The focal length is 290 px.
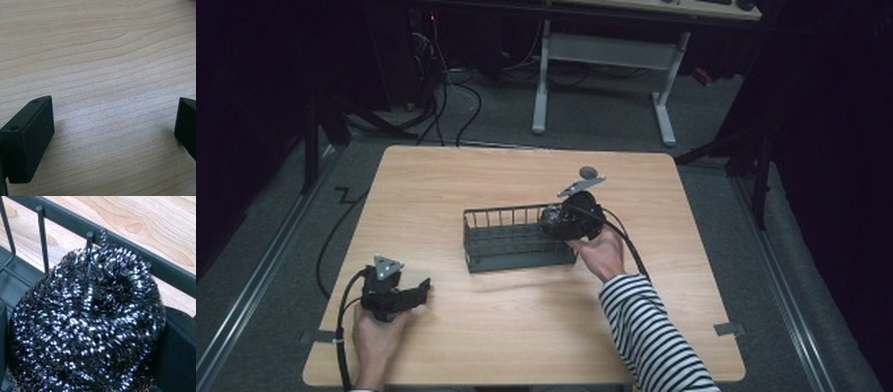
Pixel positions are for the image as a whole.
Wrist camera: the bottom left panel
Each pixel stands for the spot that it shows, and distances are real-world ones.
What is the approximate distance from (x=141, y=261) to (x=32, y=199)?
0.204 ft

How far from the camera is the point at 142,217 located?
0.265 m

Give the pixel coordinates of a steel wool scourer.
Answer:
(82,337)

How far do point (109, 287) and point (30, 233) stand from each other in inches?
6.83

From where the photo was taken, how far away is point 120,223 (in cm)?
26.1

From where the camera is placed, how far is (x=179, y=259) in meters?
0.245

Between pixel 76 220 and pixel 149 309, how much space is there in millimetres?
41

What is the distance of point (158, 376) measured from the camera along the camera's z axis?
0.095m

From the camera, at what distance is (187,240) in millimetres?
256

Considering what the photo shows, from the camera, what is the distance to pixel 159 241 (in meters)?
0.253

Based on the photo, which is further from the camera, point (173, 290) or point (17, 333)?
point (173, 290)

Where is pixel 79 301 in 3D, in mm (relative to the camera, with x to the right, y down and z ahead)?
(-6, 3, 88)

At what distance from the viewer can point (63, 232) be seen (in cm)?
25.2

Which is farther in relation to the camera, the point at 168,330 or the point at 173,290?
the point at 173,290

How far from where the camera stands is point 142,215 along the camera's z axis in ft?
0.875

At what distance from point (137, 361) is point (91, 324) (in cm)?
1.8

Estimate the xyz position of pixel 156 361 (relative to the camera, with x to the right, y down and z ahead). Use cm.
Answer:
(1.8, 2.2, 9.5)

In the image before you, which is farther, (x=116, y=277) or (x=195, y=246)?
(x=195, y=246)
